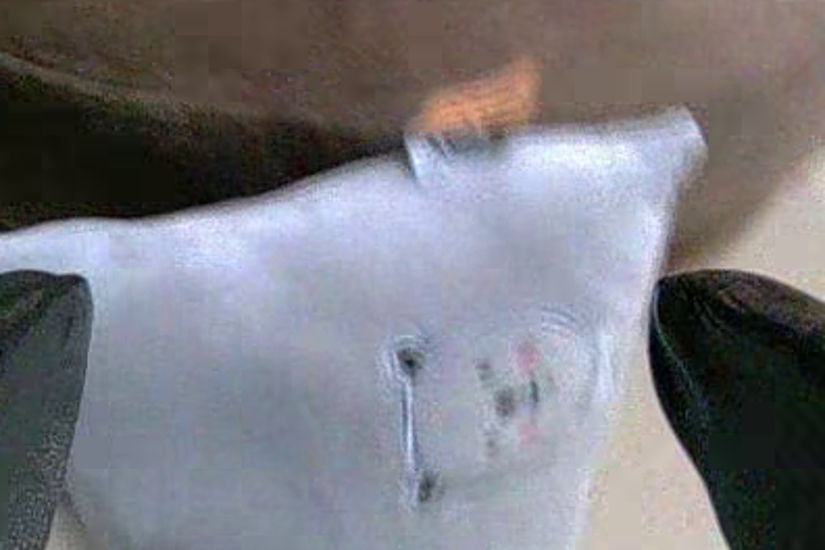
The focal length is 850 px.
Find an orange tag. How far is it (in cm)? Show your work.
Pixel: (501, 101)
Edge pixels: (419, 132), (539, 84)
Apparent span = √((539 − 419)² + (132 − 84)²) = 129 px
Physical span ≈ 5.7 cm
Depth = focal length × physical span / apparent span = 850 × 5.7 / 129 = 37.6 cm
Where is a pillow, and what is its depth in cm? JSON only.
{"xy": [357, 369], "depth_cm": 30.7}
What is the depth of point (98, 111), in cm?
37.9
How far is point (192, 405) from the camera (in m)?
0.32
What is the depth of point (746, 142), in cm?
41.7
